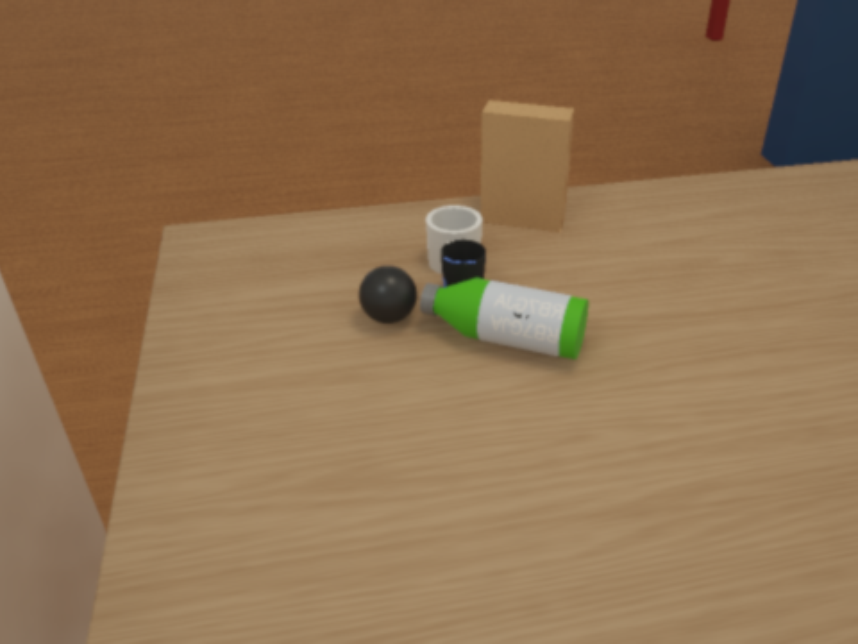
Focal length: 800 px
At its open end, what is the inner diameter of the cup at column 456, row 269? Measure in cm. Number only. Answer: 4.4
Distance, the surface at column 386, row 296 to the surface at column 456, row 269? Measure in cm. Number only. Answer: 8.0
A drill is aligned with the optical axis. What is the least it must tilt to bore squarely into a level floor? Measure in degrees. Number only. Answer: 53
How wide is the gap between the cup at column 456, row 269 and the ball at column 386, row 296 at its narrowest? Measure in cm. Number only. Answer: 3.6
